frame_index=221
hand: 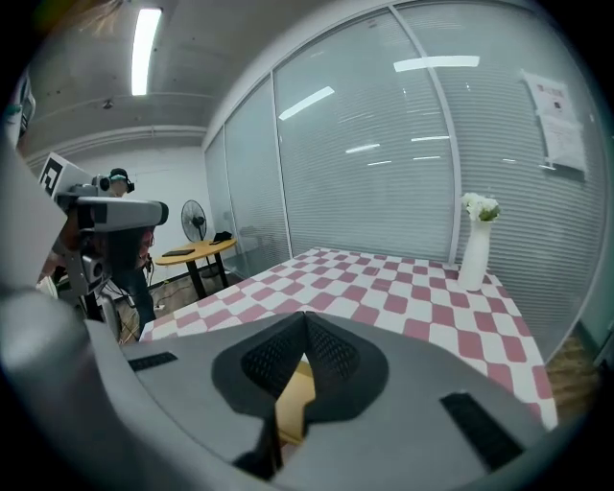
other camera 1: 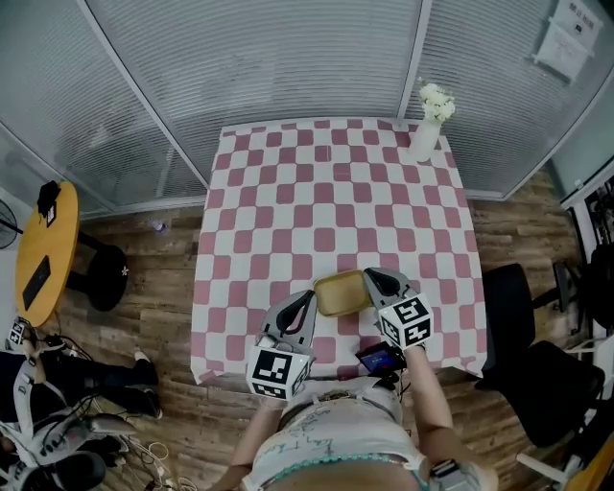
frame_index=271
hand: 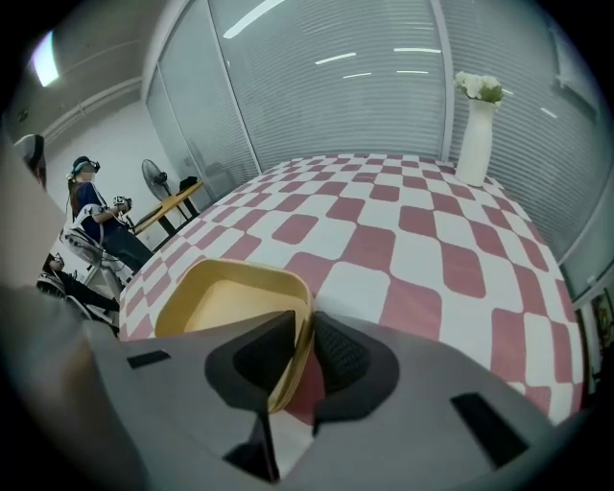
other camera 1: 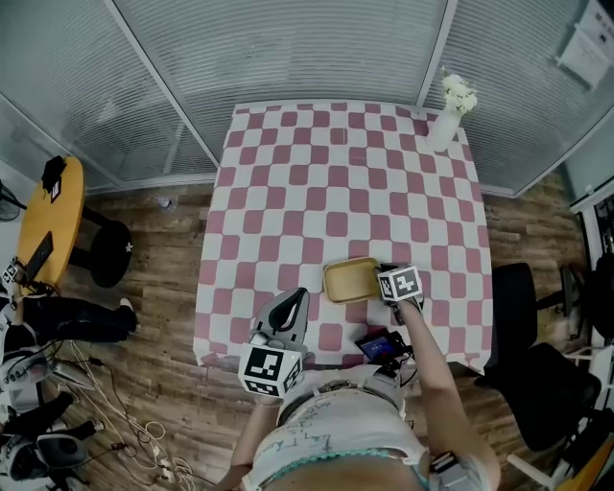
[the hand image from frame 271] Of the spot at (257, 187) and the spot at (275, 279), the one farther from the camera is the spot at (257, 187).
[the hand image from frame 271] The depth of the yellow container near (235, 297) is 148 mm.
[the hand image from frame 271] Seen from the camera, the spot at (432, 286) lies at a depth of 132 mm.
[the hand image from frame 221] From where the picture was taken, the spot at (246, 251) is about 1813 mm away.
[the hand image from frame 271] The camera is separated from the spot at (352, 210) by 272 mm.
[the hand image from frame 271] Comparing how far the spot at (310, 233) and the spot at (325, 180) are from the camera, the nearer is the spot at (310, 233).
